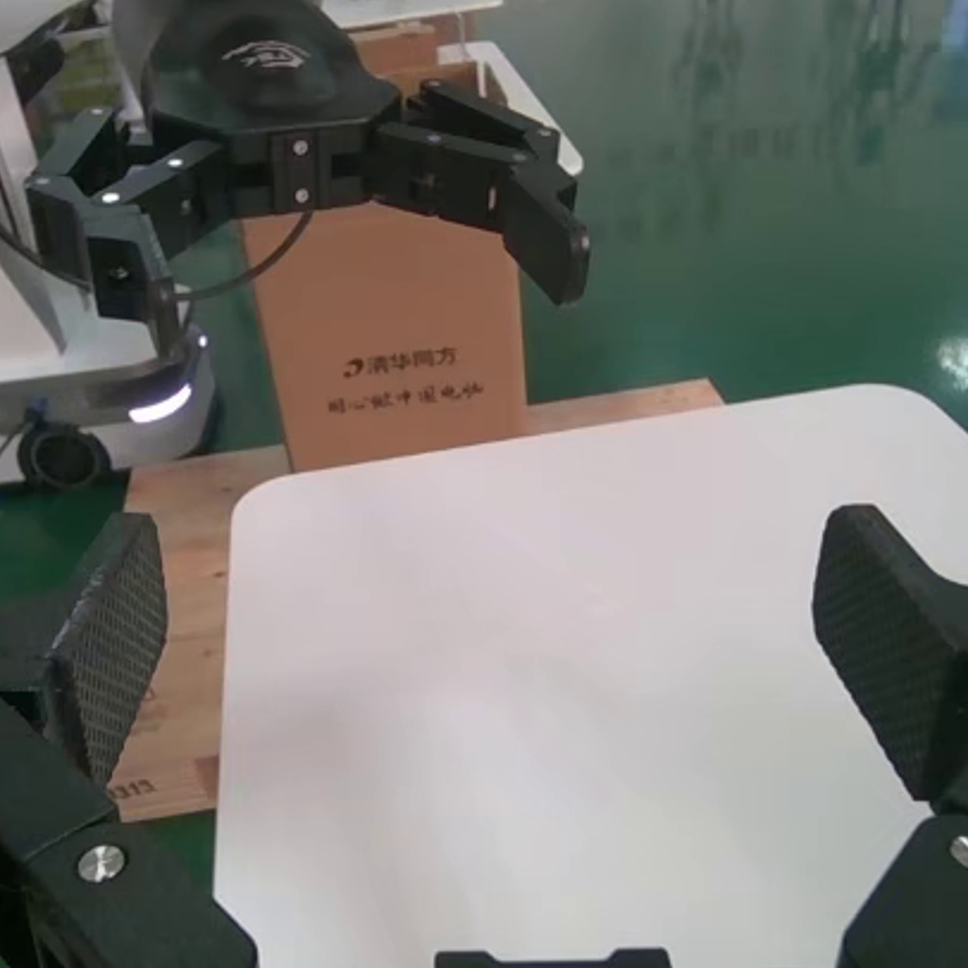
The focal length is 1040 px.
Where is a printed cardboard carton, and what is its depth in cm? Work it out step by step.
Position in the image: (394, 356)
Edge pixels: (266, 349), (521, 309)
Span in pixels = √((521 − 266)² + (349 − 309)²) = 258 px
True span ≈ 35.6 cm
Distance from the camera = focal length × true span ÷ span in pixels = 1040 × 35.6 ÷ 258 = 143.5 cm
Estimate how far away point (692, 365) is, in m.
2.01
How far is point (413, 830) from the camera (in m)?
0.52
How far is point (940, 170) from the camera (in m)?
2.66
